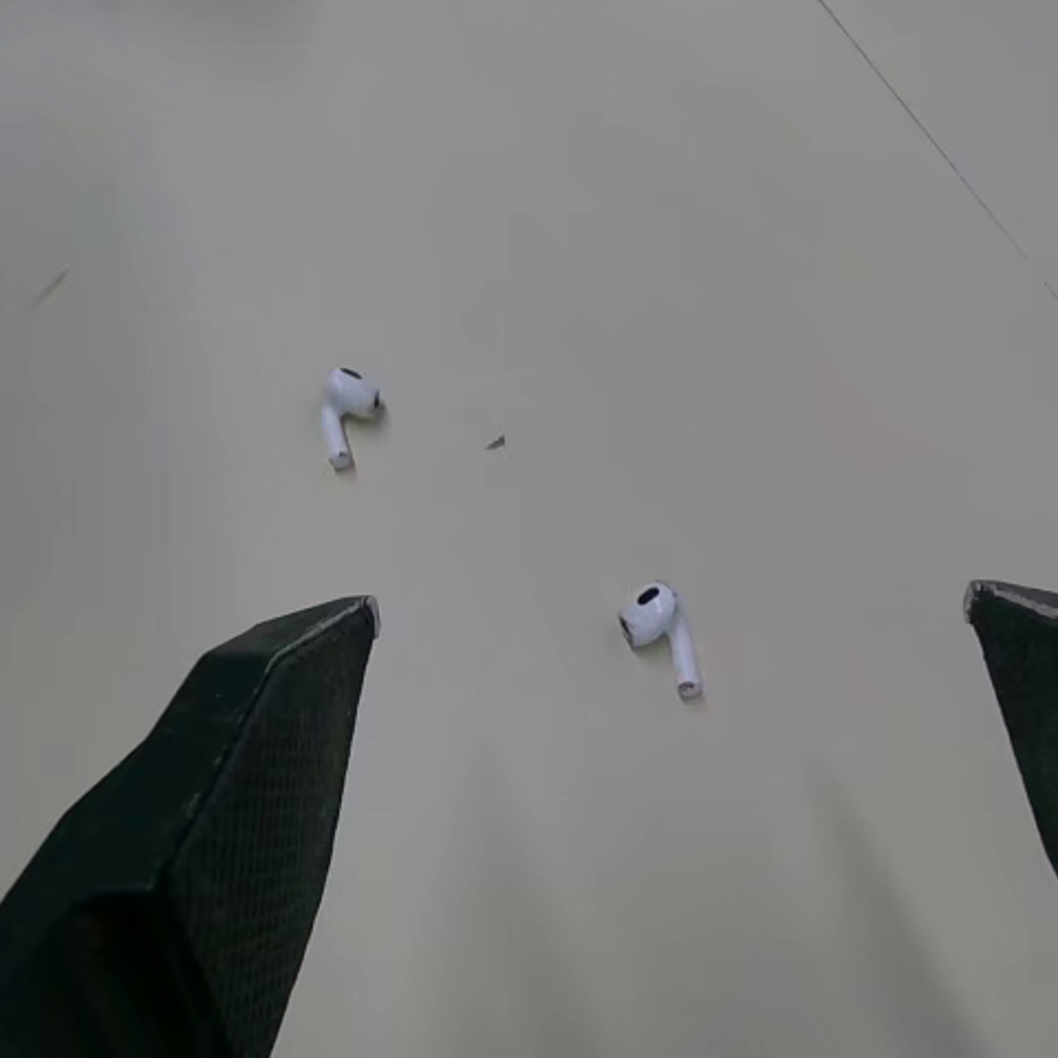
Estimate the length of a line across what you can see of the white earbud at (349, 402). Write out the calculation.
Actual size ~ 2.1 cm
Edges: (326, 443), (363, 378)
Size in pixels = sqrt((363 - 326)**2 + (443 - 378)**2) = 75 px
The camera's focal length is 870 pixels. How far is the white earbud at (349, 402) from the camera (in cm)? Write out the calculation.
Depth = focal length * actual size / size in pixels = 870 * 2.1 / 75 = 24.4 cm
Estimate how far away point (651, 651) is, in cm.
22.2
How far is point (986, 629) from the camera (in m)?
0.10
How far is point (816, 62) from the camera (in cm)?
37.4
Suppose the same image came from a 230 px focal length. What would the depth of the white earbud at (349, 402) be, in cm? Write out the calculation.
Depth = focal length * actual size / size in pixels = 230 * 2.1 / 75 = 6.4 cm
